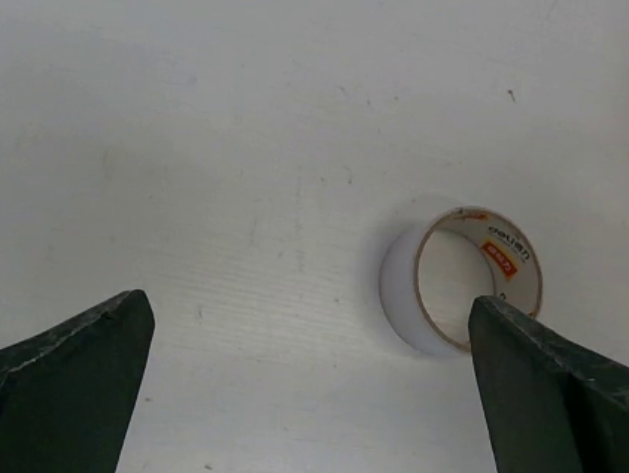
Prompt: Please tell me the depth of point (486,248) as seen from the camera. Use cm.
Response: 37.0 cm

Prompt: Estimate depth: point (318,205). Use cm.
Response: 35.2 cm

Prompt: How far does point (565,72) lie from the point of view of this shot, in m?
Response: 0.425 m

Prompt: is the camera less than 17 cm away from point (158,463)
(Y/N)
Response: N

